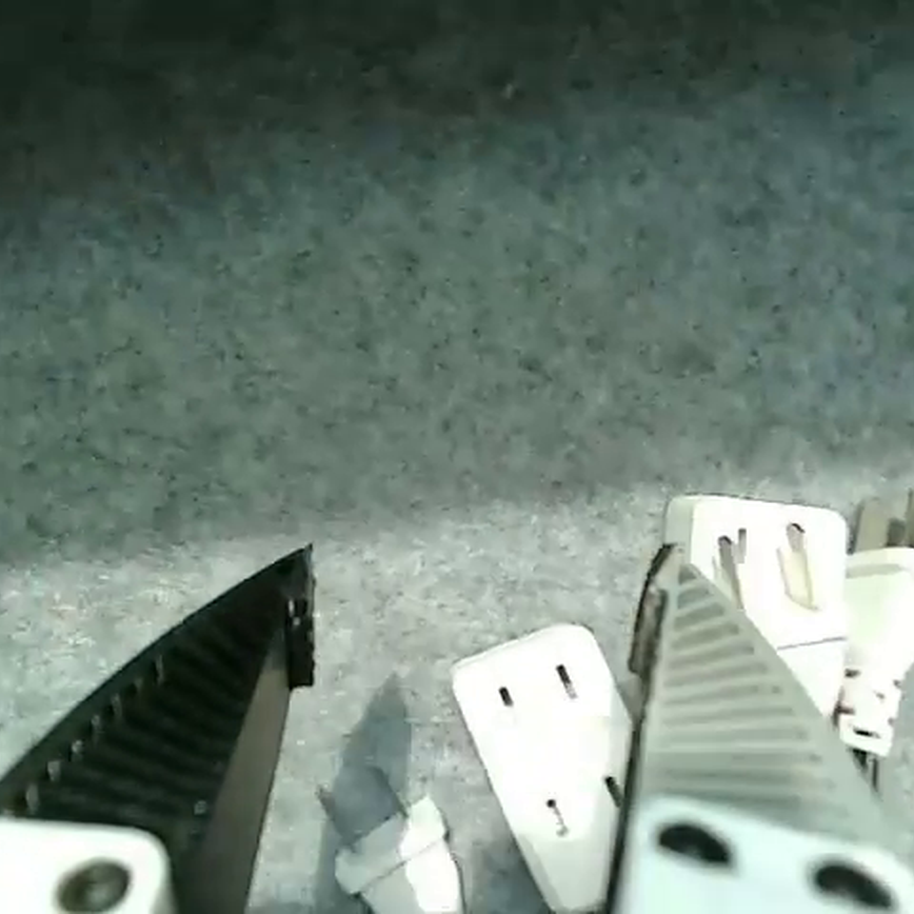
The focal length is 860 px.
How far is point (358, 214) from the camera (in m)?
0.180
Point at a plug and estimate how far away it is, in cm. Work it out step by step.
Position in the image: (397, 846)
Edges: (335, 858), (447, 833)
Span in the image = sqrt((447 - 335)^2 + (858 - 833)^2) = 115 px
True span ≈ 2.3 cm
Distance = focal length * true span / span in the image = 860 * 2.3 / 115 = 17.2 cm
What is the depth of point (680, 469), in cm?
17.6
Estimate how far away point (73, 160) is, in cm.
18.3
